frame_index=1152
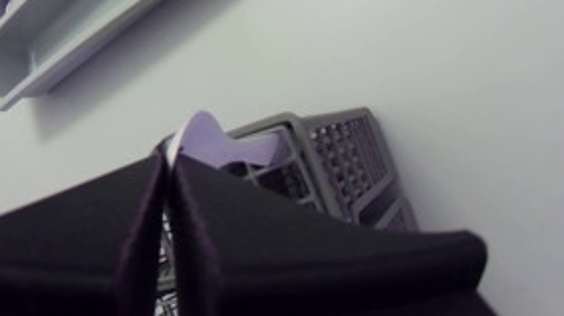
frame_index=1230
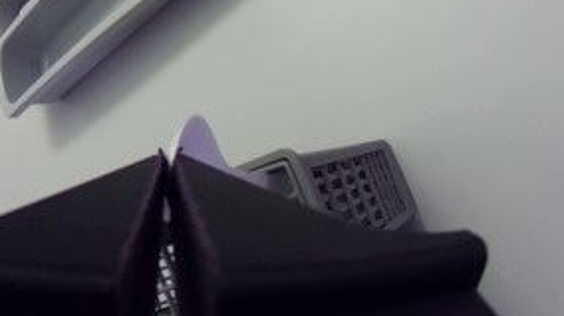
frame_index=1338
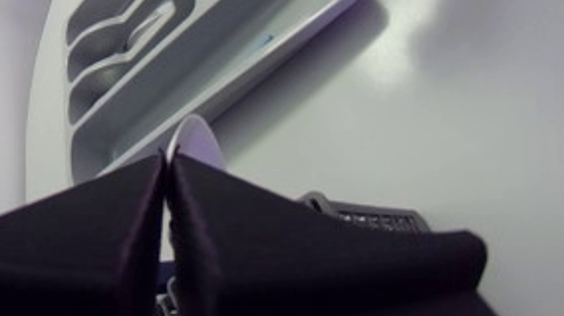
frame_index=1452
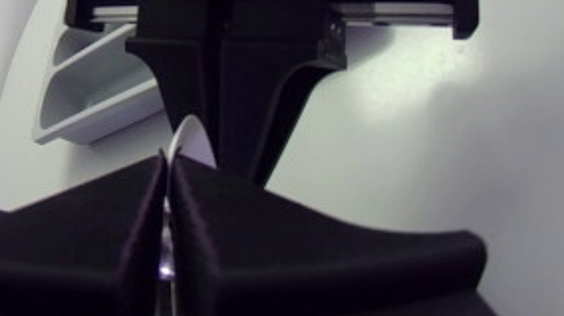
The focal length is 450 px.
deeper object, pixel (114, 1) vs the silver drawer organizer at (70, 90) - The silver drawer organizer at (70, 90).
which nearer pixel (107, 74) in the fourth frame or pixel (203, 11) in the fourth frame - Pixel (203, 11) in the fourth frame.
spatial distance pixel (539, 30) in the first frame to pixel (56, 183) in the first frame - 46.8 cm.
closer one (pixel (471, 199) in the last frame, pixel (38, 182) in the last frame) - Pixel (471, 199) in the last frame.
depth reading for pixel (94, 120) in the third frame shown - 46.2 cm.
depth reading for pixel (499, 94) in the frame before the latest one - 25.9 cm.
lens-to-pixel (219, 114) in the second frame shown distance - 33.2 cm.
